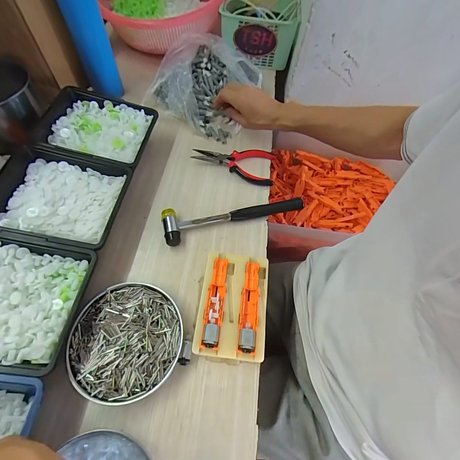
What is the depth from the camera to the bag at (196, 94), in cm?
54.7
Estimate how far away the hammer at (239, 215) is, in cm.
43.0
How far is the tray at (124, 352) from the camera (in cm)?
32.5
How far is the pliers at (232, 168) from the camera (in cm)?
48.9
